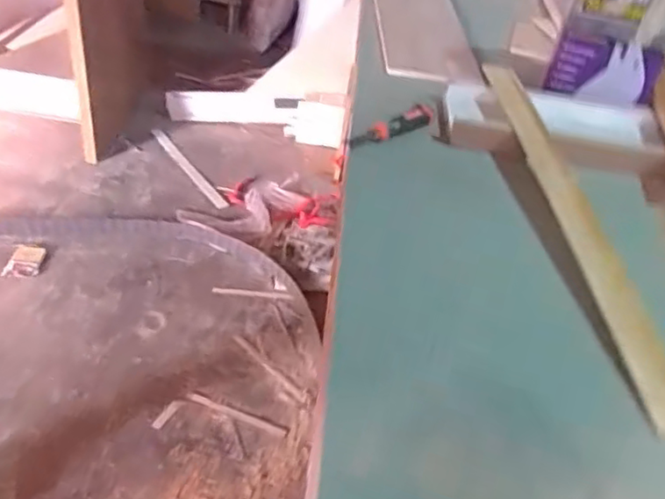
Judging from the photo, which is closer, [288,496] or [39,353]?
[288,496]

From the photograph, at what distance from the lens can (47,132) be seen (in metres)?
2.340

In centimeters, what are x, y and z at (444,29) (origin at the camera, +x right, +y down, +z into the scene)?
(23.0, -45.1, 129.7)

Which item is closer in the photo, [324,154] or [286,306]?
[286,306]

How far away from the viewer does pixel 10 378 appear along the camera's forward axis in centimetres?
151.9

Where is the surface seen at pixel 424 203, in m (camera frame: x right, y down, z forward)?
(0.115, -0.058, 0.789)

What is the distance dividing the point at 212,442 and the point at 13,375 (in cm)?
52.6

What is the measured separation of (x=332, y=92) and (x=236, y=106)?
1.347 feet

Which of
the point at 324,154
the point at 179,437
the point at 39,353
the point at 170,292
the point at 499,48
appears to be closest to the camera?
the point at 499,48

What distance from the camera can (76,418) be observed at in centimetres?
144.8

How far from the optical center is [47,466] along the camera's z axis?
1343mm

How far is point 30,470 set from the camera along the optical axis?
1.334 m

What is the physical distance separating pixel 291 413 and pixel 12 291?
847mm

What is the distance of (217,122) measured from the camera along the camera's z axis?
249.6cm

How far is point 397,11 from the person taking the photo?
1.381 meters

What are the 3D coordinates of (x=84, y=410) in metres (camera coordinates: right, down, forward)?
(-0.576, 0.374, 1.469)

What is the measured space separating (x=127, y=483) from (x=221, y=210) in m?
0.958

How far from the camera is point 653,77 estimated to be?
1.024 metres

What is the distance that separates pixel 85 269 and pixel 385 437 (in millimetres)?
1481

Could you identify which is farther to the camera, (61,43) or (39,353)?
(61,43)

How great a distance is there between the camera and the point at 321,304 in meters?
1.778

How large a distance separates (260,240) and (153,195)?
425mm

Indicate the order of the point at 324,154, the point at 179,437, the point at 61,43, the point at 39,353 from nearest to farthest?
1. the point at 179,437
2. the point at 39,353
3. the point at 61,43
4. the point at 324,154
